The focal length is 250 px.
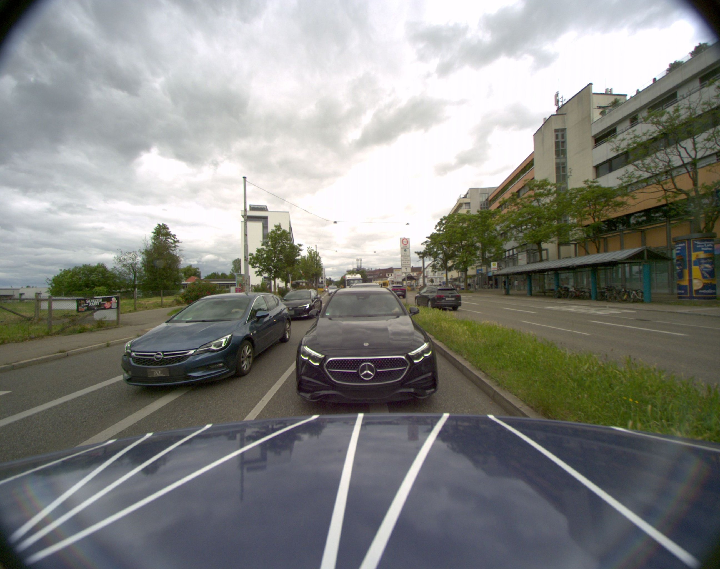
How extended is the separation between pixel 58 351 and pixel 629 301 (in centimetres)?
2841

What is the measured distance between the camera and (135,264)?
144 feet

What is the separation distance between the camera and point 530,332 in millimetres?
8685

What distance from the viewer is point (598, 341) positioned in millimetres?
7432

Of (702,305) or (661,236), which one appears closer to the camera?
(702,305)

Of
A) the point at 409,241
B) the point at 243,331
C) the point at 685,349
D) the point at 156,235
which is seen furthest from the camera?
the point at 156,235

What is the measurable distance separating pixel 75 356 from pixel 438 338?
9.31 m

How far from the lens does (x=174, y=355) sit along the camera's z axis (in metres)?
3.67

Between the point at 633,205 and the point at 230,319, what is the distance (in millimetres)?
37176

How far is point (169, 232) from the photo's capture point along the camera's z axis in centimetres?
5324

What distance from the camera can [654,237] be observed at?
23728 mm

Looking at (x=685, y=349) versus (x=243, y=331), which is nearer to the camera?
(x=243, y=331)

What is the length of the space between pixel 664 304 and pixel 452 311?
13.7 m

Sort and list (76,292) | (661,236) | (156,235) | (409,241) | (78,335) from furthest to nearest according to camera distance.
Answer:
(156,235) → (76,292) → (661,236) → (409,241) → (78,335)

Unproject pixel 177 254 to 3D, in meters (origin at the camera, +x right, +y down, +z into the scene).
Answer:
(-40.86, -7.22, 56.10)

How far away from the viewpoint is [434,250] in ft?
150

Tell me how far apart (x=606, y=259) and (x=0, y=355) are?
29.5 meters

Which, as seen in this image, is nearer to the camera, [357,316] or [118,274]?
[357,316]

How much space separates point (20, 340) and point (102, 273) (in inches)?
1717

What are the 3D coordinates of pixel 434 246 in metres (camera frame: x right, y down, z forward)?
(12.41, -7.02, 43.07)

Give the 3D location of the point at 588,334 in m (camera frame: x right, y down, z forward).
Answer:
(7.51, 1.56, 8.37)

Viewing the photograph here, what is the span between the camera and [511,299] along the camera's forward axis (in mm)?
25229

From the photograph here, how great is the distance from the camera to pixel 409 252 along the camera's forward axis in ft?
47.4
